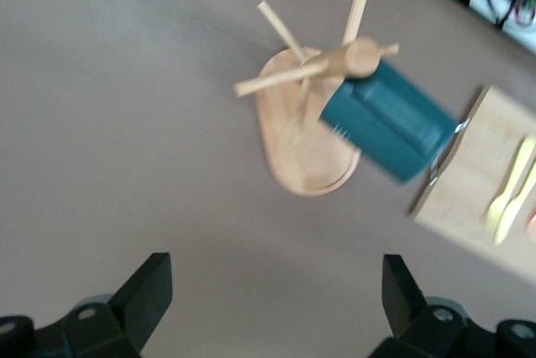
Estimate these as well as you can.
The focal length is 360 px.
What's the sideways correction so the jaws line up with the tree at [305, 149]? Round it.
Right 2 cm
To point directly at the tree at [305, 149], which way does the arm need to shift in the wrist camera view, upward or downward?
Up
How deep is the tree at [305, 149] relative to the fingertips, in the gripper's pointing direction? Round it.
37 cm
